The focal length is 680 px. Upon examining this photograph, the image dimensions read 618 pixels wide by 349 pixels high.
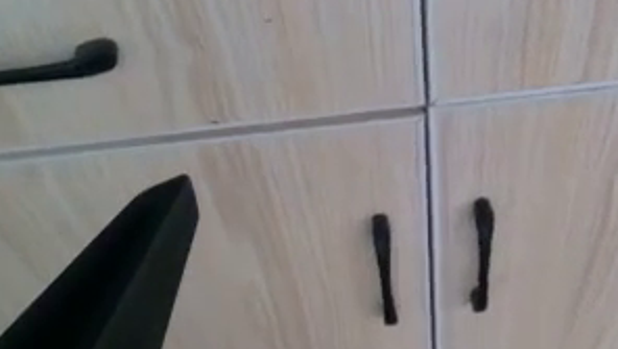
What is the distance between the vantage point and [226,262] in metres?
0.542

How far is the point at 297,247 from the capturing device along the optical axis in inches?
20.98

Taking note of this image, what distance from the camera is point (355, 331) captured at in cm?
64.5

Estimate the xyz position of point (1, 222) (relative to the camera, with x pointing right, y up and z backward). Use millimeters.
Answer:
(-204, -34, -493)

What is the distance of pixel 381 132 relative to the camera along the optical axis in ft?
1.456

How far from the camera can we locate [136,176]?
462mm

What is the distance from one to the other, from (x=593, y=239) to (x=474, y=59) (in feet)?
0.822

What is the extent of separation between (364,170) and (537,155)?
126mm

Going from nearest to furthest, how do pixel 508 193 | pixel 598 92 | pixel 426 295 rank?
pixel 598 92, pixel 508 193, pixel 426 295

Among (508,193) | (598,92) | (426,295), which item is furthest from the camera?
(426,295)

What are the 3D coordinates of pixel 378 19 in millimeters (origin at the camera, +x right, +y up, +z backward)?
(39, 84, -379)

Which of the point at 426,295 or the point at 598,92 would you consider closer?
the point at 598,92

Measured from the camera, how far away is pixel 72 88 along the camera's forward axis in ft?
1.319

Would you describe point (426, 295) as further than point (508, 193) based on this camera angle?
Yes

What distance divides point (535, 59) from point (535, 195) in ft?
0.450

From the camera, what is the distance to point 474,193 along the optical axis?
499 millimetres

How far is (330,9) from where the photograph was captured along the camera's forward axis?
371 mm

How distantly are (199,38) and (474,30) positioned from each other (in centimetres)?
15.3

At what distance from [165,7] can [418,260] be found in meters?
0.298

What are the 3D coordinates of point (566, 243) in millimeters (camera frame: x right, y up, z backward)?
(224, -59, -565)

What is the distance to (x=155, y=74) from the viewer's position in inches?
15.60

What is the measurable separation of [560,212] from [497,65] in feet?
0.579
